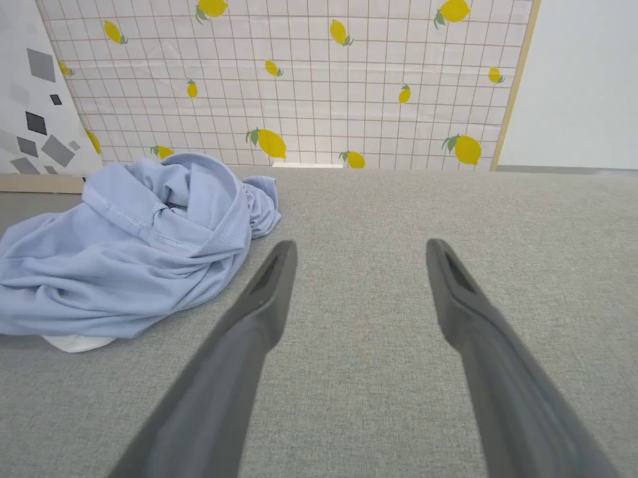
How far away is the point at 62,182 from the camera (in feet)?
3.81

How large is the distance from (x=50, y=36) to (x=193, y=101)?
39.4cm

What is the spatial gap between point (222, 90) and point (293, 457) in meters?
0.92

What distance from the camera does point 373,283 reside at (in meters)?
0.28

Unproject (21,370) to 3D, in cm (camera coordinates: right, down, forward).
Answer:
(-21.2, 9.4, 24.2)

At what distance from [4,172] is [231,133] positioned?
0.87m

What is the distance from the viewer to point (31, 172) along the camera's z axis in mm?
1151

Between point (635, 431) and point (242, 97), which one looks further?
point (242, 97)

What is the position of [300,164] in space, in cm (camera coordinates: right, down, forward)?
(-5.4, -23.3, 100.0)

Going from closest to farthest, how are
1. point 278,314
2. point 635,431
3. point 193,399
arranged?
1. point 193,399
2. point 278,314
3. point 635,431

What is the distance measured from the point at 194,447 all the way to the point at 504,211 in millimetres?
387

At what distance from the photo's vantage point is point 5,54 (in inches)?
35.27

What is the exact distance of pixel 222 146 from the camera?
3.281 feet

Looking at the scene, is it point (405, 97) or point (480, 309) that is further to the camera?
point (405, 97)

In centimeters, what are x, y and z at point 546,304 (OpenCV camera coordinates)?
(18.7, 5.4, 24.8)

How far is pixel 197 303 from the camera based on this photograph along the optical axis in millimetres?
265

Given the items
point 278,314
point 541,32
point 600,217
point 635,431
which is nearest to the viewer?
point 278,314

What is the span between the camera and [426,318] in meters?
0.25

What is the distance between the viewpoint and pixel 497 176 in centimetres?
44.3

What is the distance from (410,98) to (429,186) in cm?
54.5

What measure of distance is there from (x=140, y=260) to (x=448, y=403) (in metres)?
0.24

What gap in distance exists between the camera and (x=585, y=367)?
20.8 cm

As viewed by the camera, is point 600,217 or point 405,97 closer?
point 600,217
